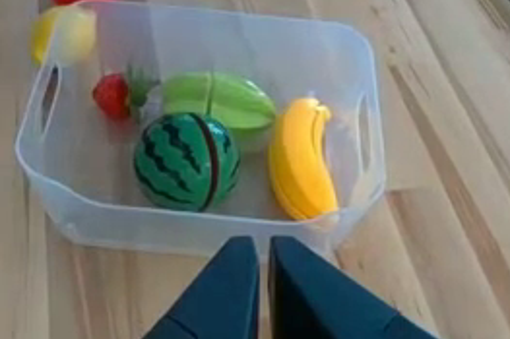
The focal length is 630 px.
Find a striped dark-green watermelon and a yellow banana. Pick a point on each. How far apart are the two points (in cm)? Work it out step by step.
Striped dark-green watermelon: pixel (187, 161), depth ≈ 38.3 cm
Yellow banana: pixel (301, 157), depth ≈ 39.0 cm
Offset in the image plane ≈ 7.0 cm
Depth offset = 39.0 - 38.3 = 0.7 cm
Distance = √(offset in the image plane² + depth offset²) = √(7.0² + 0.7²) = 7.0 cm
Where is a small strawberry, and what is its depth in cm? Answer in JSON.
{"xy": [115, 95], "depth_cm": 43.6}
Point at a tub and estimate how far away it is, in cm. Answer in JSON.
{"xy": [365, 66], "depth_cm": 41.0}
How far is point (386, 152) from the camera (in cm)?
45.3
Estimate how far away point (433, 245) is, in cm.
40.7
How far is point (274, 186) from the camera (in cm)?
40.2
